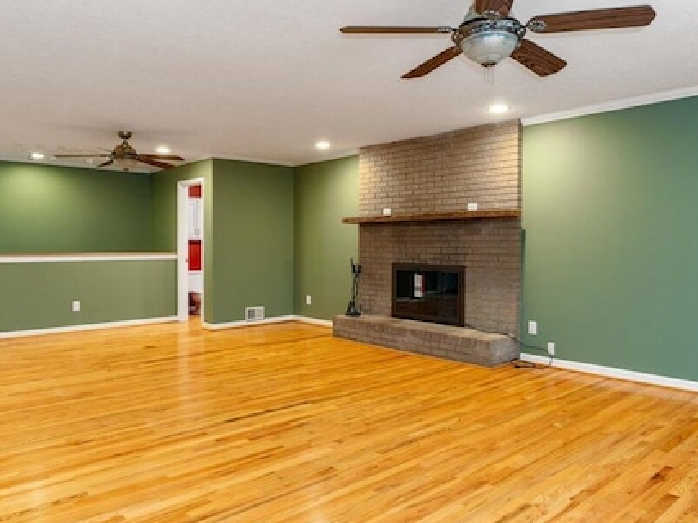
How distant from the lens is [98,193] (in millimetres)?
8677

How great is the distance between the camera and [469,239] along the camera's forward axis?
5617 millimetres

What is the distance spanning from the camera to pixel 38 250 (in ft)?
27.1

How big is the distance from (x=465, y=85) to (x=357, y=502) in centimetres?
306

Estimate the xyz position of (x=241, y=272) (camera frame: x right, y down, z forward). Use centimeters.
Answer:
(-150, 14, 757)

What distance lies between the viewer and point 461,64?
11.6ft

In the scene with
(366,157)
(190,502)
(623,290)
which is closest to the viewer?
(190,502)

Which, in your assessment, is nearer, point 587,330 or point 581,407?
point 581,407

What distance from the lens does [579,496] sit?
244 cm

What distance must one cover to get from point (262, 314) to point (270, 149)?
242 centimetres

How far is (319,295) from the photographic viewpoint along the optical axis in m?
7.66

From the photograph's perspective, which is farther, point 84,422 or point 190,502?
point 84,422

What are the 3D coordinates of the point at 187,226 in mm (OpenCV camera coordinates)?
(-2435, -542, 8182)

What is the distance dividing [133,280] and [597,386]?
6179 millimetres

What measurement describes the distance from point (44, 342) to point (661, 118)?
6.89 m

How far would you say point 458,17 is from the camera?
280cm

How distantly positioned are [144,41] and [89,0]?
1.77ft

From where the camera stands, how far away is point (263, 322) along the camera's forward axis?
7764 millimetres

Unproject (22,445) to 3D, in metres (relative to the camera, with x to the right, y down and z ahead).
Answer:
(-1.90, 1.07, 3.25)

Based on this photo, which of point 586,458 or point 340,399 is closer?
point 586,458

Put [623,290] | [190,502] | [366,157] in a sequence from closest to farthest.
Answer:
[190,502]
[623,290]
[366,157]

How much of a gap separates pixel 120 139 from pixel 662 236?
231 inches

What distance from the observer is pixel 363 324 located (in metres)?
6.23
